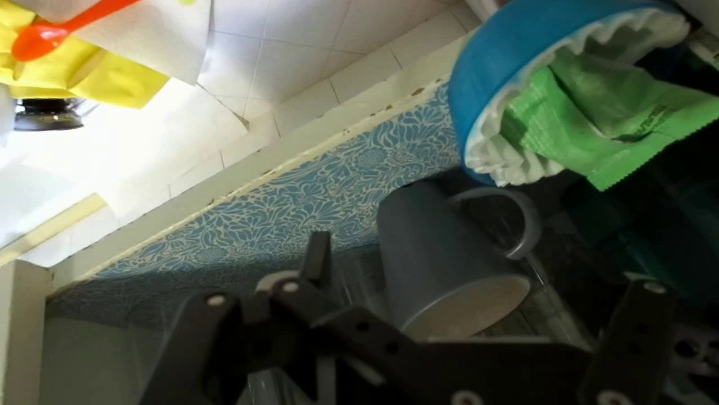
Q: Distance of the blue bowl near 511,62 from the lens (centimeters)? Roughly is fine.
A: 18 cm
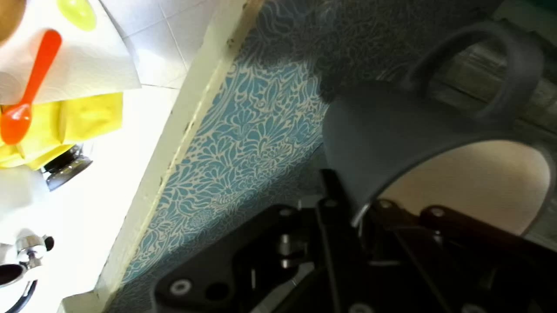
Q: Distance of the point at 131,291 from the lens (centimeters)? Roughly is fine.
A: 25 cm
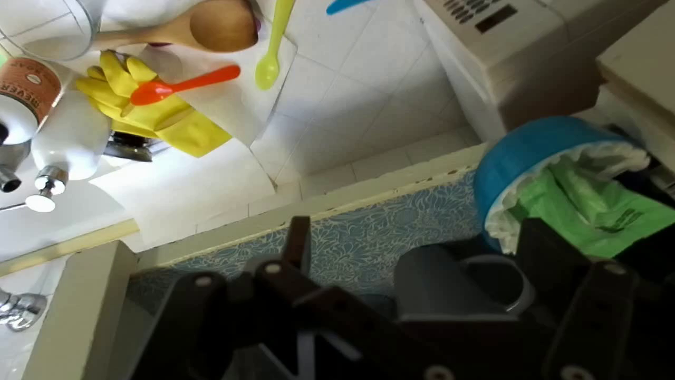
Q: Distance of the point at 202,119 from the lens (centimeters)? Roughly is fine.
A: 60 cm
